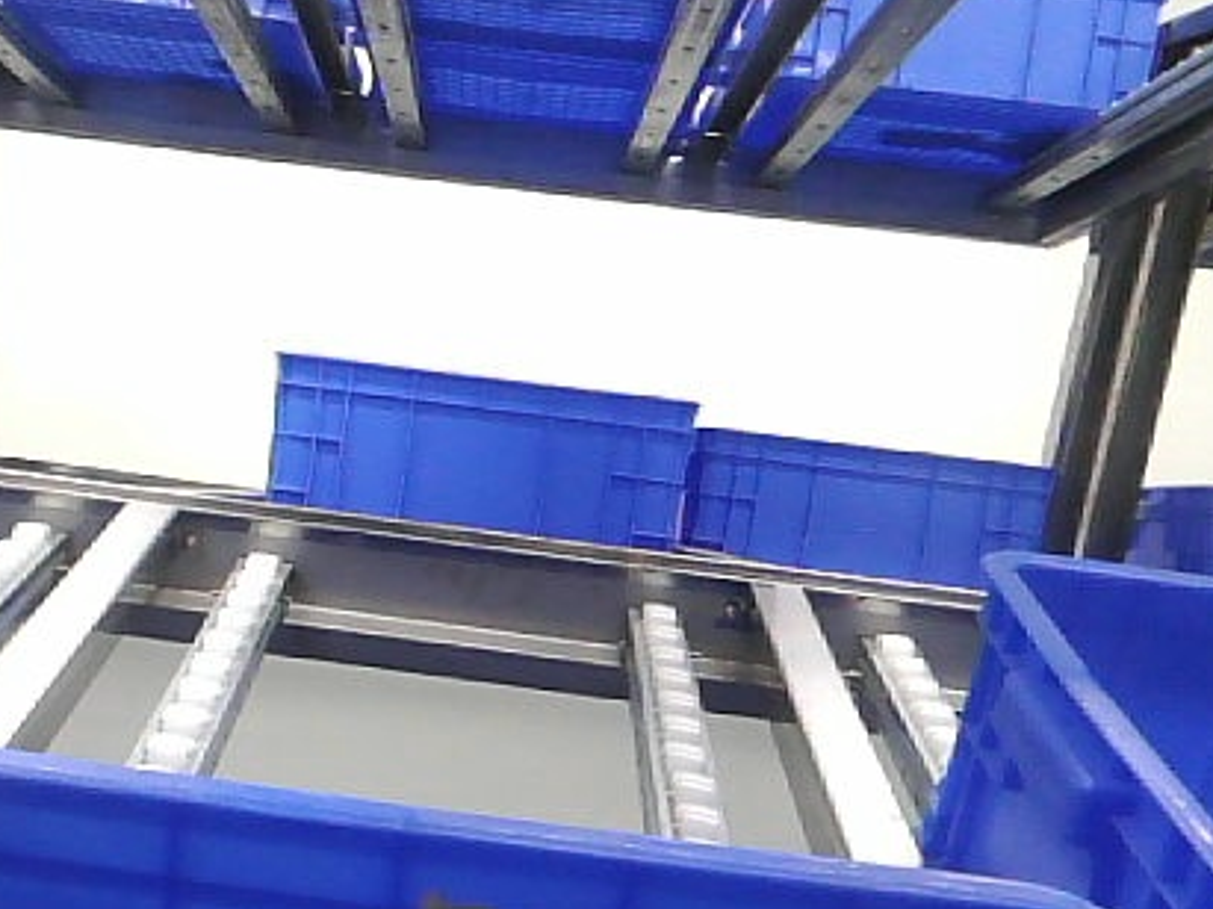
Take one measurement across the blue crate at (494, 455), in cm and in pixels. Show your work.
Physical size ≈ 36.5 cm
Edges: (276, 427), (683, 477)
Size in the image = √((683 - 276)² + (477 - 427)²) = 410 px
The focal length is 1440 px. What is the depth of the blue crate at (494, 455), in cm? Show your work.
Distance from the camera = focal length × physical size / size in the image = 1440 × 36.5 / 410 = 128.2 cm
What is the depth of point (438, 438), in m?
1.286
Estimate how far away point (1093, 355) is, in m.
1.559
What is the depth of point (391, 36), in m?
1.298
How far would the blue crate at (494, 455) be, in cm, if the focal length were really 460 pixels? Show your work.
Distance from the camera = focal length × physical size / size in the image = 460 × 36.5 / 410 = 41.0 cm
